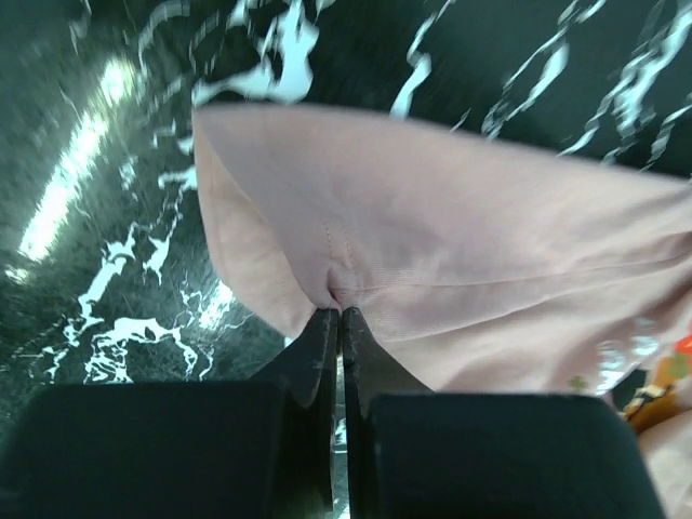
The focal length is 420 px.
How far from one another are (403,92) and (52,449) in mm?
190

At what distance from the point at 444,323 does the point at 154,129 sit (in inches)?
6.52

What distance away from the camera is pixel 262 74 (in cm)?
17.2

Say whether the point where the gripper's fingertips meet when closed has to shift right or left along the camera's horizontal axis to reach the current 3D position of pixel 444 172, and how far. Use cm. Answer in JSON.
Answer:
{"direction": "right", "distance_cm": 4.9}

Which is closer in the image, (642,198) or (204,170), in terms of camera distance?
(204,170)

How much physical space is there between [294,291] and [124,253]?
0.251 feet

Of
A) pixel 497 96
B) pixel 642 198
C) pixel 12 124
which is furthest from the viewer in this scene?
pixel 642 198

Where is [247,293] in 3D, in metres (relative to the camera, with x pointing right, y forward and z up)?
(-0.048, 0.201, -0.014)

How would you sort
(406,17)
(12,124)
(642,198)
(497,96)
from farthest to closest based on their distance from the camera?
(642,198)
(497,96)
(406,17)
(12,124)

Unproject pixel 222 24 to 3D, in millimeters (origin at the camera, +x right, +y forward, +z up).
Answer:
(-49, 162, 93)

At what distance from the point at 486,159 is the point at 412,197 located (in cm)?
4.3

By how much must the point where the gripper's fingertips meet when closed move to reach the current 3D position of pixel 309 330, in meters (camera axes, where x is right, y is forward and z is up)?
(-0.009, -0.031, 0.001)

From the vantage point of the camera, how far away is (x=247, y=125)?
0.175 m

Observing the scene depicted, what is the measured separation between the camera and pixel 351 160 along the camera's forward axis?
0.628 ft

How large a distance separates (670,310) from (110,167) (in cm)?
34.9

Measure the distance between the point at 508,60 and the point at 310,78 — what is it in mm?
97

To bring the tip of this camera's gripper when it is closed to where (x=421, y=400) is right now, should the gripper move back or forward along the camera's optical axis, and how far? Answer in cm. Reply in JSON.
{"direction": "back", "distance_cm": 10.8}

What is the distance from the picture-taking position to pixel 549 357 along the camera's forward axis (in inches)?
10.66

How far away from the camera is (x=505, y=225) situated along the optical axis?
0.226m

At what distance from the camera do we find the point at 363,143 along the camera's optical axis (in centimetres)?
19.1

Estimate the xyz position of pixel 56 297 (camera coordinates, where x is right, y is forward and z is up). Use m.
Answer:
(-0.127, 0.183, -0.015)

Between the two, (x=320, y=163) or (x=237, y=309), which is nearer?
(x=320, y=163)

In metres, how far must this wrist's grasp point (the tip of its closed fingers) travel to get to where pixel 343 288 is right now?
0.044

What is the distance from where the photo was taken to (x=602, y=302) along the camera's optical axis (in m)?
0.265

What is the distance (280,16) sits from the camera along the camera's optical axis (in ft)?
0.546

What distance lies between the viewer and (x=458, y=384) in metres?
0.254

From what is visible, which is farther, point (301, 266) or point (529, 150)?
point (529, 150)
